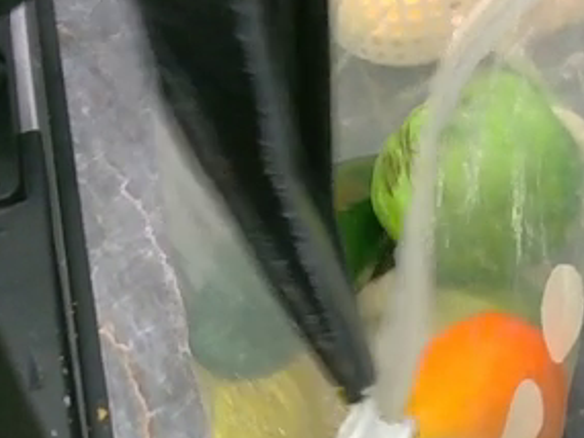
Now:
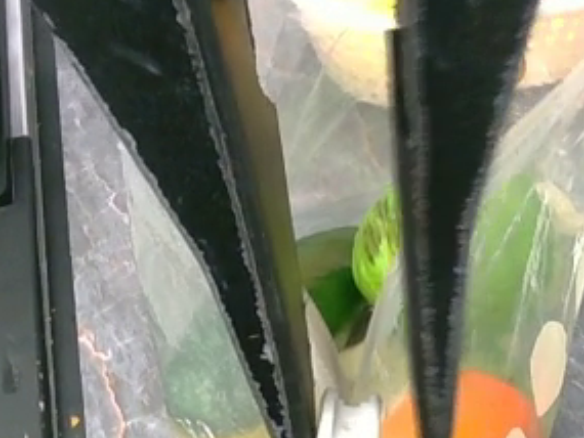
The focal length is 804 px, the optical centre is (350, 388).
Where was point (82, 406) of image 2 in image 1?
[107, 398]
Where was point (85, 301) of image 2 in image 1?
[103, 293]
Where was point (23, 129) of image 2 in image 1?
[33, 123]
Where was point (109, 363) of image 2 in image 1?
[131, 353]
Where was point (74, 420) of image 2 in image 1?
[102, 413]
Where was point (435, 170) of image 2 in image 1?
moved
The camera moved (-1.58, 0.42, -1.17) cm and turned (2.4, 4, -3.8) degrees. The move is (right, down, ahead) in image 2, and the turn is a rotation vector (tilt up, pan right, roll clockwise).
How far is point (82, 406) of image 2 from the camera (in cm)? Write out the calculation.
Match in image 1: (107, 398)
Lens distortion: small
Corrected for the turn = (107, 398) rotated by (-2.4, -4, 3.8) degrees = (43, 414)
Parallax in x = 43 - 82 = -39 px
Pixels from centre = 43 - 350 = -307 px
Depth = (focal length * move right - pixels from centre * move ahead) / parallax = (804 * (-1.58) - (-307) * (-1.17)) / (-39) = (-1270.32 - 359.19) / (-39) = -1629.51 / (-39) = 41.8 cm
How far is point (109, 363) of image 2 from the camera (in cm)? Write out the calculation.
Match in image 1: (131, 353)
Lens distortion: small
Corrected for the turn = (131, 353) rotated by (-2.4, -4, 3.8) degrees = (72, 370)
Parallax in x = 72 - 109 = -37 px
Pixels from centre = 72 - 350 = -278 px
Depth = (focal length * move right - pixels from centre * move ahead) / parallax = (804 * (-1.58) - (-278) * (-1.17)) / (-37) = (-1270.32 - 325.26) / (-37) = -1595.58 / (-37) = 43.1 cm
